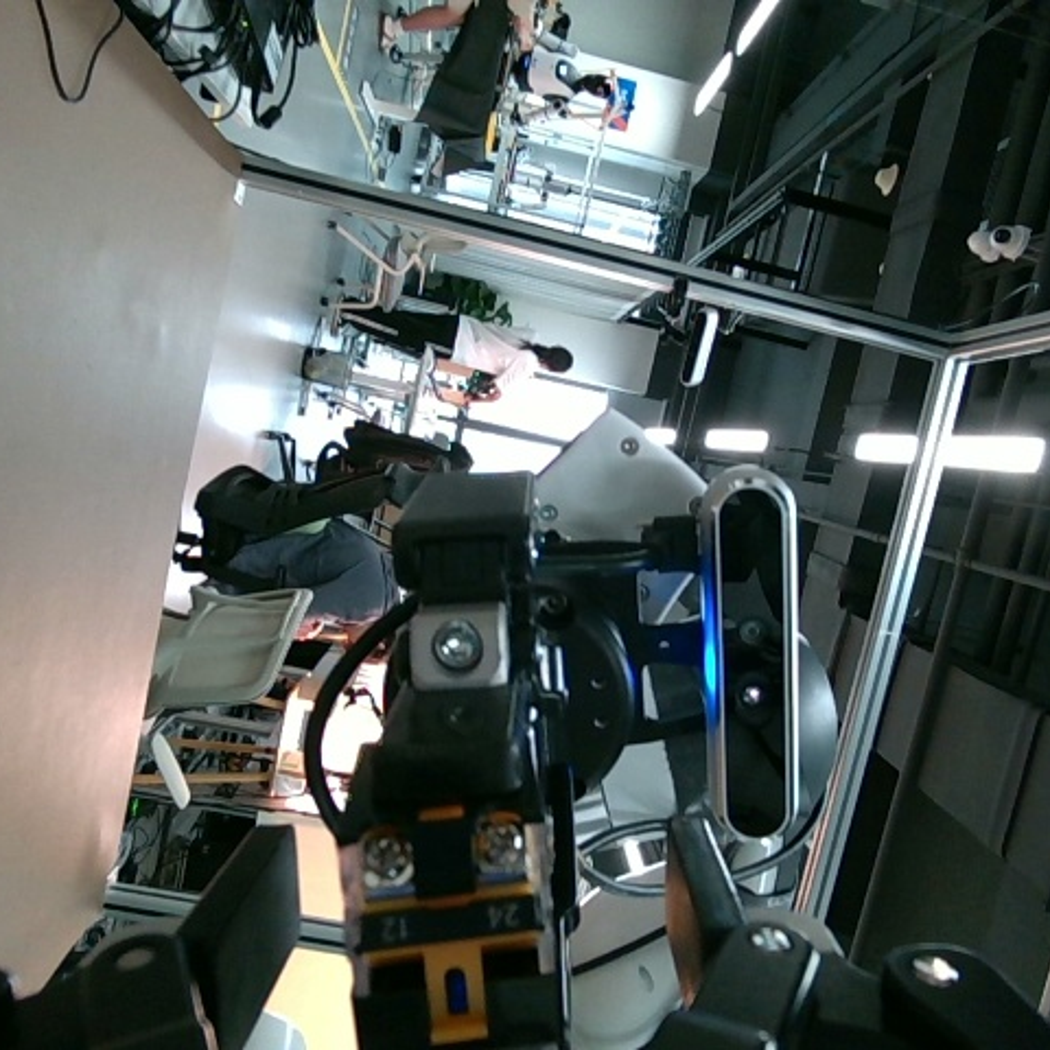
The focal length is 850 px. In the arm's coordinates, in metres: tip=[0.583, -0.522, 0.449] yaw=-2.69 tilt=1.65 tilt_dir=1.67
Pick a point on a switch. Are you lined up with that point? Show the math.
Switch: at (456, 922)
Spot straight below the gripper: left of the picture
Gap right in the picture ≈ 0.006 m
Gap up in the picture ≈ 0.021 m
Picture right, in the arm's axes = (cos(yaw), sin(yaw)) = (cos(-2.69), sin(-2.69)) = (-0.900, -0.436)
Picture up, in the arm's axes = (-sin(yaw), cos(yaw)) = (0.436, -0.900)
Move = gap right × picture right + gap up × picture up = 0.006 × (-0.900, -0.436) + 0.021 × (0.436, -0.900) = (0.004, -0.022) m
Target = tip + move = (0.583, -0.522) + (0.004, -0.022) = (0.587, -0.544) m
Distance to move = √(0.004² + (-0.022)²) = 0.022 m
Lined up (within 0.02 m)? 0.022 ≥ 0.02, so no
